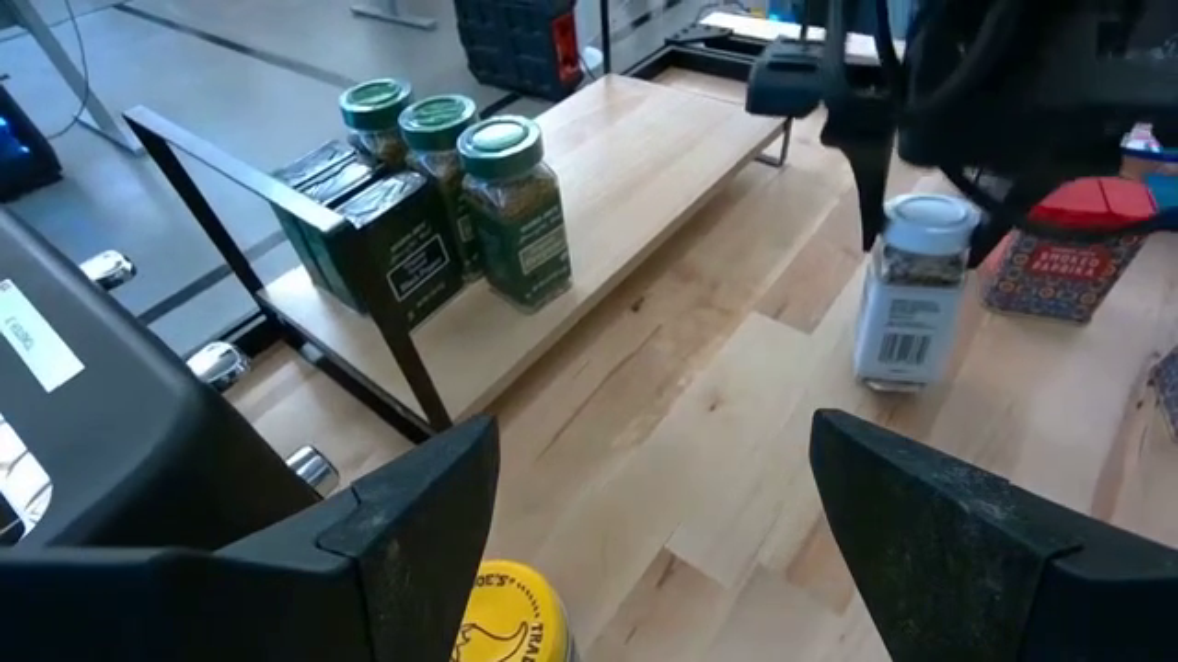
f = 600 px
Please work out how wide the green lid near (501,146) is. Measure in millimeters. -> roughly 41 mm
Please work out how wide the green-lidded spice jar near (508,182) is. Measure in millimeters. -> roughly 50 mm
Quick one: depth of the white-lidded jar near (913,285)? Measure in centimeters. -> roughly 30.5 cm
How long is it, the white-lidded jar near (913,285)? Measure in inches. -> roughly 4.6 in
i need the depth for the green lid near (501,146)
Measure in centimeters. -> roughly 30.7 cm
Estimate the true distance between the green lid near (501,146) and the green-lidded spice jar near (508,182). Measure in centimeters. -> roughly 1.9 cm
